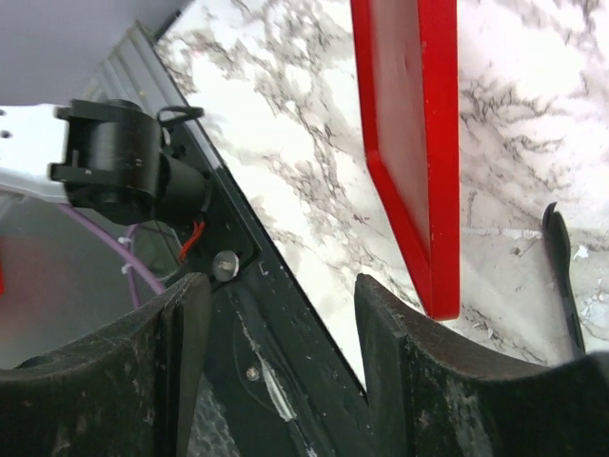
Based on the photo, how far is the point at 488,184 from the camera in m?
0.299

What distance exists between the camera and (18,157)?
0.276 metres

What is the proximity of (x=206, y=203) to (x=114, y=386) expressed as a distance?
0.349 metres

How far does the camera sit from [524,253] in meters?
0.280

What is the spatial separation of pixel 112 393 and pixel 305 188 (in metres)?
0.309

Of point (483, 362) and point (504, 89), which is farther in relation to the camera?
point (504, 89)

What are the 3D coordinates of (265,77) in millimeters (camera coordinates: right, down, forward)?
(-39, -154, 420)

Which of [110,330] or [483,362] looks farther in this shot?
[110,330]

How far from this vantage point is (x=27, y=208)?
595 mm

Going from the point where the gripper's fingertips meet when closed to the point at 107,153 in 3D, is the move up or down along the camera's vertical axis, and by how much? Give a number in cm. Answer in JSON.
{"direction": "up", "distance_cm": 7.4}

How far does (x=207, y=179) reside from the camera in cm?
41.7

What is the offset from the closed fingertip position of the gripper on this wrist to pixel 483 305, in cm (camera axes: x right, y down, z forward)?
(13.2, 3.3, 13.7)

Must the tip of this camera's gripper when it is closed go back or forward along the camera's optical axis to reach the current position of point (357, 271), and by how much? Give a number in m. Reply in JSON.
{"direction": "forward", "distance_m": 0.185}

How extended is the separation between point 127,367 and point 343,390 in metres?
0.270

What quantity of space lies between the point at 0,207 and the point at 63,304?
25.3cm

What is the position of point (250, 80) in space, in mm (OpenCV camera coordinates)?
(-56, -154, 429)

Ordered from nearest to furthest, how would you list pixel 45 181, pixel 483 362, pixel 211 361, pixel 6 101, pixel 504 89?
pixel 483 362, pixel 45 181, pixel 504 89, pixel 211 361, pixel 6 101

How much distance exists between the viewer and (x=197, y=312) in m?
0.129

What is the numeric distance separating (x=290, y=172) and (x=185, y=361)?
0.283m

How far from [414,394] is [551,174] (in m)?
0.265

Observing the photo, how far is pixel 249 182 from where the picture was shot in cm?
40.3

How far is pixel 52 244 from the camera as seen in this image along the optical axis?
1.786 ft

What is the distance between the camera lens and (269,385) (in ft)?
1.138

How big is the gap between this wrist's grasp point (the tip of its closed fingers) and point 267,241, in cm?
23.3

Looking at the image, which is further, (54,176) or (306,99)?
(306,99)

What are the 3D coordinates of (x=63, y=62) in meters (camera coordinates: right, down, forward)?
(-0.320, -0.220, 0.537)

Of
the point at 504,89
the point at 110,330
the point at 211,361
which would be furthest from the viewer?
the point at 211,361
